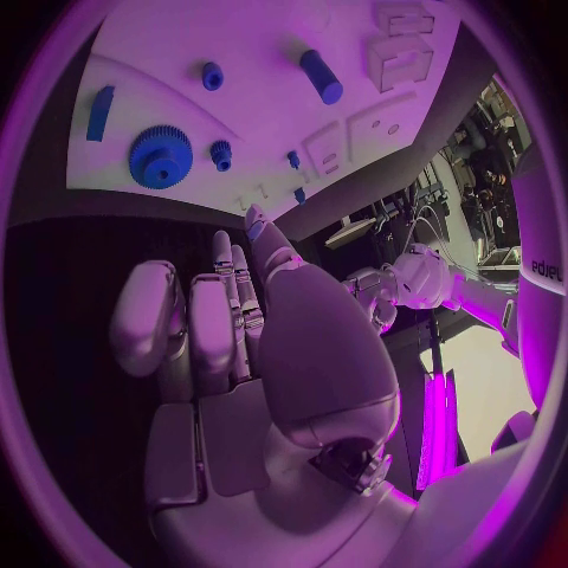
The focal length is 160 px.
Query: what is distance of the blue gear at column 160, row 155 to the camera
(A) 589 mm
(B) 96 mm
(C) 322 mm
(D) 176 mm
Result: (B) 96 mm
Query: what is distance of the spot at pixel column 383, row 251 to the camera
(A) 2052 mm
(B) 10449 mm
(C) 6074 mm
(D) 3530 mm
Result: (A) 2052 mm
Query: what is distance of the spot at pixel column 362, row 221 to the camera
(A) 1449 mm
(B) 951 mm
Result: (A) 1449 mm
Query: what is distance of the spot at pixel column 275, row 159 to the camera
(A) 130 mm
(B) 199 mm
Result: (B) 199 mm
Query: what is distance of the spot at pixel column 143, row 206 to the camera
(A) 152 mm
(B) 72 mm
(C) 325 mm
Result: (A) 152 mm
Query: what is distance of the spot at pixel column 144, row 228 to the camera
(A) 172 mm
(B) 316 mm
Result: (A) 172 mm
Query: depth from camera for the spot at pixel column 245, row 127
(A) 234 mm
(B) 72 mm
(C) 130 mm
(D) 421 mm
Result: (C) 130 mm
